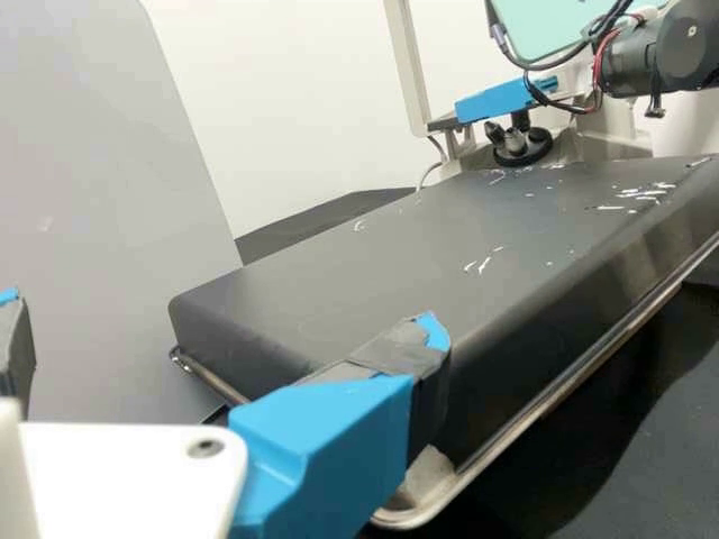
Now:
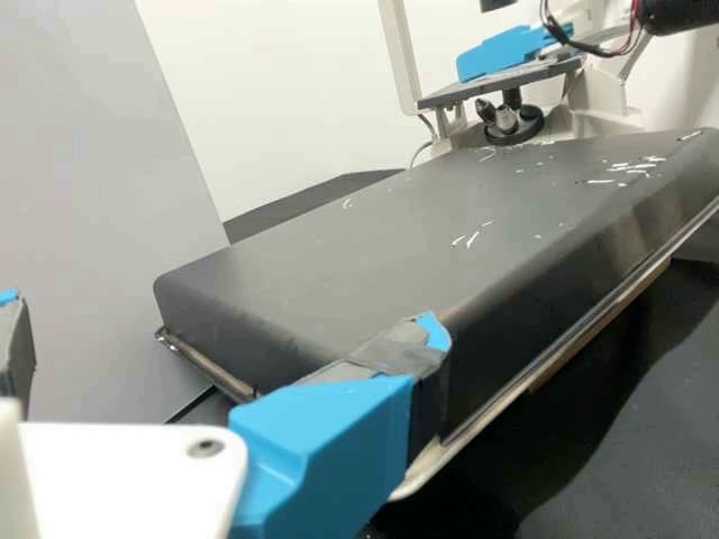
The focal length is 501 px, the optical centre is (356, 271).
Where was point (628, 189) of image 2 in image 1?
[637, 216]
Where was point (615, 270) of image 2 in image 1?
[625, 296]
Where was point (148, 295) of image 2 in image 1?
[163, 315]
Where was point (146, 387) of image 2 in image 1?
[159, 407]
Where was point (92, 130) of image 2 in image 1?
[112, 155]
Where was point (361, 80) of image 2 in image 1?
[370, 100]
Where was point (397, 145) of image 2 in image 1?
[406, 164]
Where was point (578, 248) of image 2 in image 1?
[588, 275]
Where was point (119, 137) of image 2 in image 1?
[138, 161]
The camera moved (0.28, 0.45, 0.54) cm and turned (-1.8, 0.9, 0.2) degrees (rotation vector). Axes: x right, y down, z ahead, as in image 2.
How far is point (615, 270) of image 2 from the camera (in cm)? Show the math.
In image 1: (625, 296)
Lens distortion: small
Corrected for the turn = (625, 296) rotated by (1.8, -0.9, -0.2) degrees = (615, 279)
Parallax in y = 279 - 270 = 9 px, too small to triangulate
Estimated depth: about 24.7 cm
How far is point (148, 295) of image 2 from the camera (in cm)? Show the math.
In image 1: (163, 315)
Lens distortion: small
Corrected for the turn = (163, 315) rotated by (1.8, -0.9, -0.2) degrees = (154, 300)
Parallax in x = 154 - 148 = 6 px, too small to triangulate
Estimated depth: about 44.1 cm
